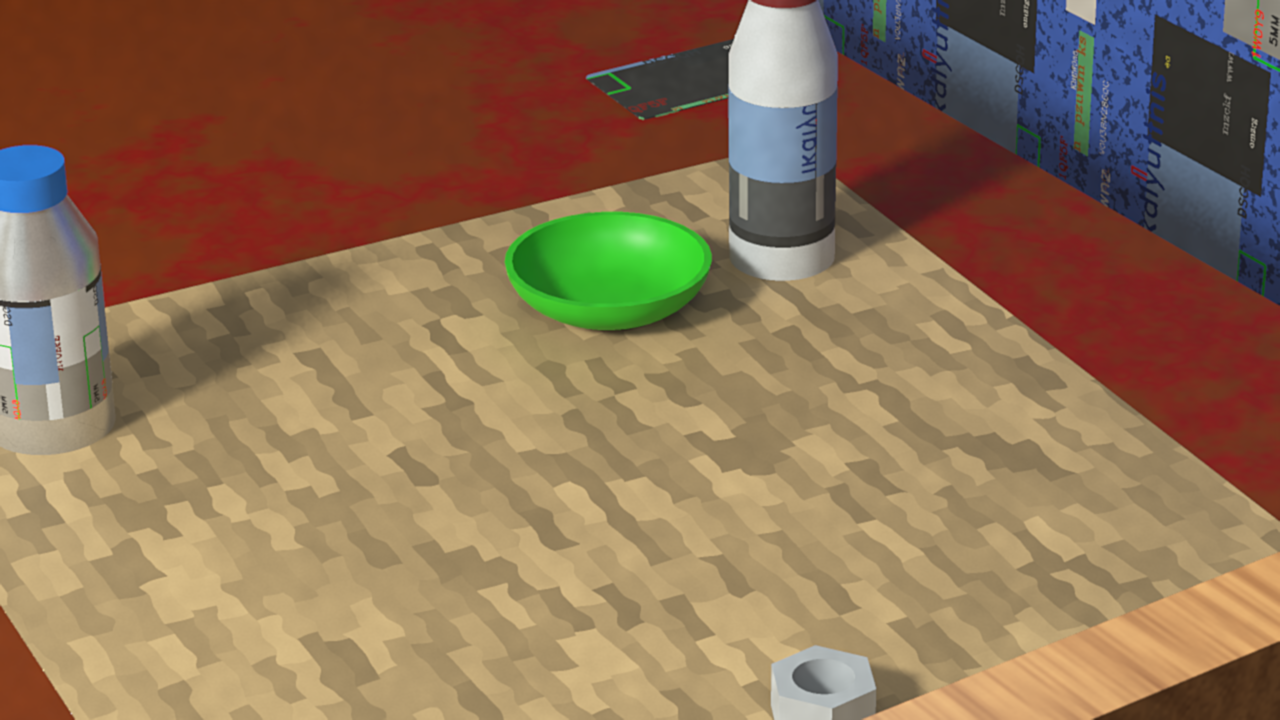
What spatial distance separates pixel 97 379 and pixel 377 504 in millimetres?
121

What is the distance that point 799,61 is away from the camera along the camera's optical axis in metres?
1.39

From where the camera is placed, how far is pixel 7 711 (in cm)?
117.5

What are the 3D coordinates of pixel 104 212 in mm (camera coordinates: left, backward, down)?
(228, -1499, -63)

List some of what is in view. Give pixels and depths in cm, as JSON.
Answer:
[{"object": "bowl", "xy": [608, 268], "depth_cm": 143.7}, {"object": "card", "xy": [669, 81], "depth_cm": 160.5}]

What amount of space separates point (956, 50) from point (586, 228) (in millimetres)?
693

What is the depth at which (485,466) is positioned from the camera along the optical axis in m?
1.31

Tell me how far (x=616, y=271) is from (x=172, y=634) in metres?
0.30

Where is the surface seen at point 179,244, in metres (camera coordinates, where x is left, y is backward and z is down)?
(0.193, -1.472, -0.048)

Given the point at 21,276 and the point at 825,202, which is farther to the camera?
the point at 825,202

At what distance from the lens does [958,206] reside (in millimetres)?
1492

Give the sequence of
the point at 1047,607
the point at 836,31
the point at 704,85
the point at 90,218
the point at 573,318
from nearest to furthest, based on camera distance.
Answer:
the point at 1047,607 < the point at 573,318 < the point at 90,218 < the point at 704,85 < the point at 836,31

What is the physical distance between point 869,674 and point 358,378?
29.8 cm

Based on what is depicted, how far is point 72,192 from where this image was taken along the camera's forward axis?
1.52m

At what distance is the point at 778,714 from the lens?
3.777 ft

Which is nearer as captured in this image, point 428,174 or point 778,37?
point 778,37

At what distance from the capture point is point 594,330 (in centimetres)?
140.0

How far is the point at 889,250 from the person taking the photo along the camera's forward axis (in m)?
1.46
